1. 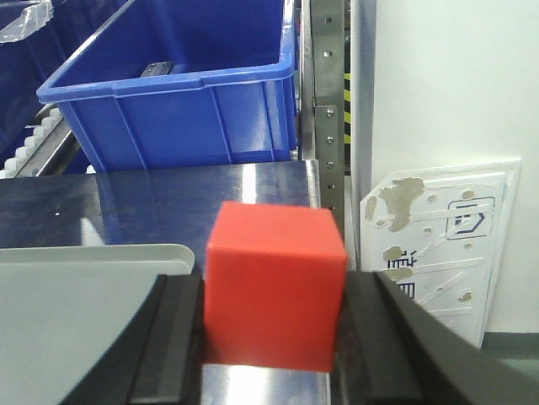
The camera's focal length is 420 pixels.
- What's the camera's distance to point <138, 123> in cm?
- 58.8 cm.
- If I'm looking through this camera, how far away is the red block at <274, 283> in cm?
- 9.8 cm.
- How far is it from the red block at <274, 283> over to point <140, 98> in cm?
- 51.3 cm.
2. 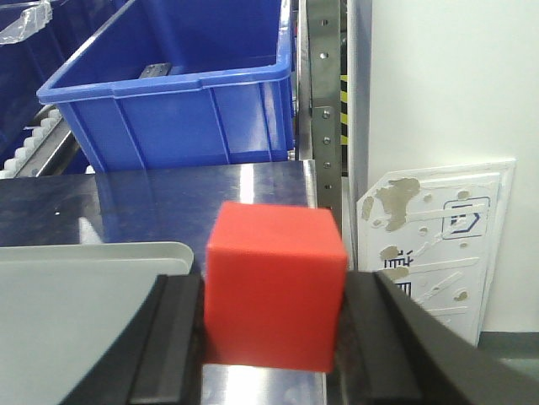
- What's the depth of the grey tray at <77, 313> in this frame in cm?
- 39.3 cm.
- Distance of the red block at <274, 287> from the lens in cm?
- 9.9 cm.
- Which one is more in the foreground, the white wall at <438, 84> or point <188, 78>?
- Point <188, 78>.
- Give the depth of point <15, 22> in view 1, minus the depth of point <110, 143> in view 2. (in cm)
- 17.2 cm.
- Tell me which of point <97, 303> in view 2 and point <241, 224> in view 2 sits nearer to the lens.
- Point <241, 224> in view 2.
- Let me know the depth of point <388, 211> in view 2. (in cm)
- 87.6 cm.
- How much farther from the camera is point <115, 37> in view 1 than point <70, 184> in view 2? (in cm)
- 14.5 cm.
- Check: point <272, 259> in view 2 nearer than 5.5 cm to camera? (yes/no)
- No.
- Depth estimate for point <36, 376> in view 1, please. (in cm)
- 33.9 cm.
